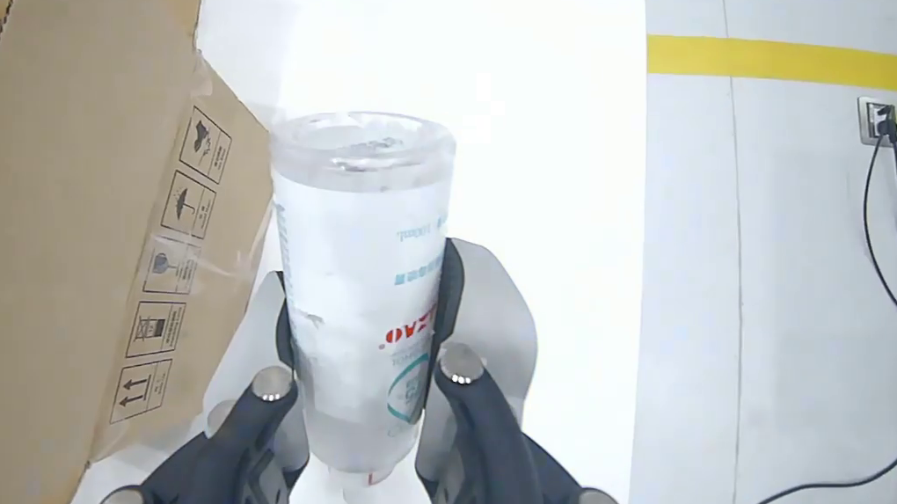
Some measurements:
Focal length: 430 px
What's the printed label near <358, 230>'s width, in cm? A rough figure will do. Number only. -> 3
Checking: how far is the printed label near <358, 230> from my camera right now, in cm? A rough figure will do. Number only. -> 8
